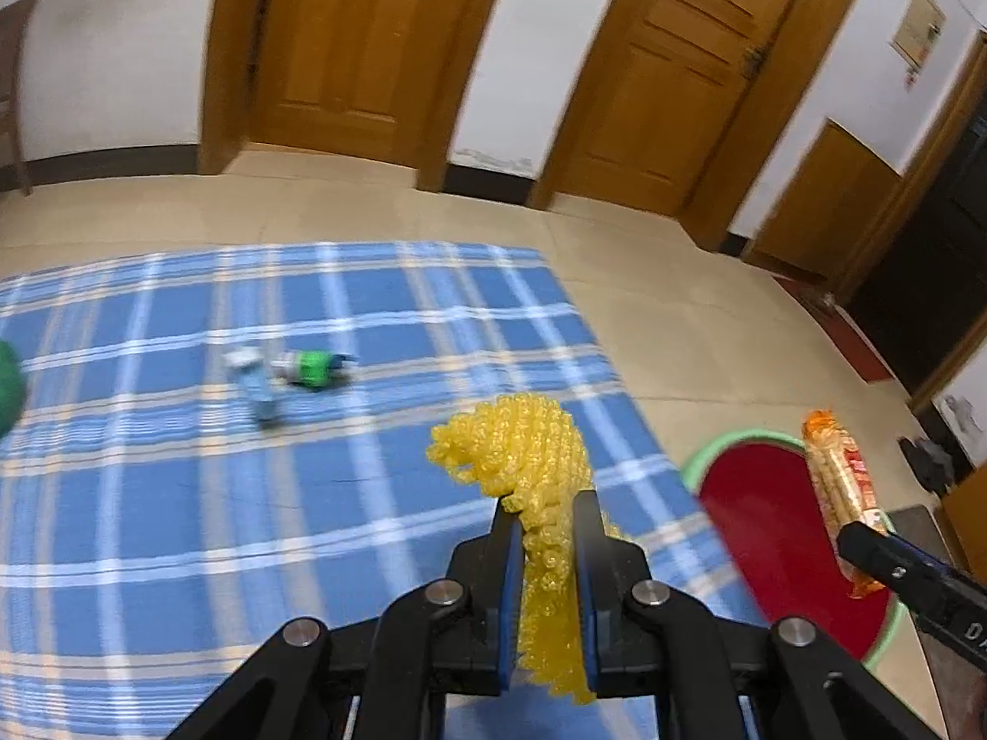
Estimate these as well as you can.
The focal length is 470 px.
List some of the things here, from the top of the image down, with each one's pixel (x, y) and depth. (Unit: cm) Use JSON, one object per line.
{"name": "red doormat", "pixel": [858, 353], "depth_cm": 208.0}
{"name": "light blue plastic object", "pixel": [247, 364], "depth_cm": 23.2}

